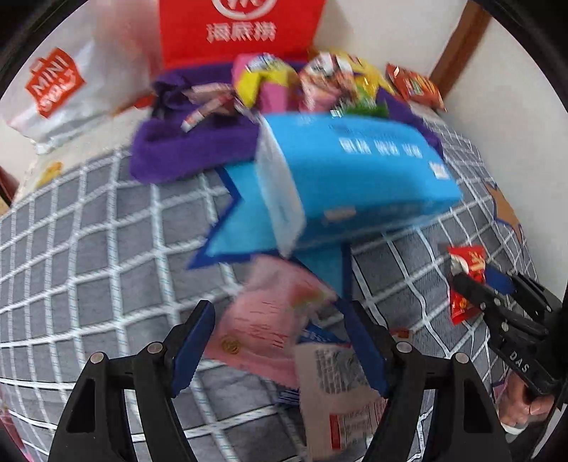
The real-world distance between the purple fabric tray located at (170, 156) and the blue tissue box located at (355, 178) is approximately 12.7 cm.
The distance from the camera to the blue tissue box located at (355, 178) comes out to 11.0 cm.
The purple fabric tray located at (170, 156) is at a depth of 13.6 cm.
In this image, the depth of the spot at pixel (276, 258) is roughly 14.2 cm.
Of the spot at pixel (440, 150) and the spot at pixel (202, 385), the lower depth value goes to the spot at pixel (202, 385).
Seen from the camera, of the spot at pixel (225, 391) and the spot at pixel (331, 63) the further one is the spot at pixel (331, 63).
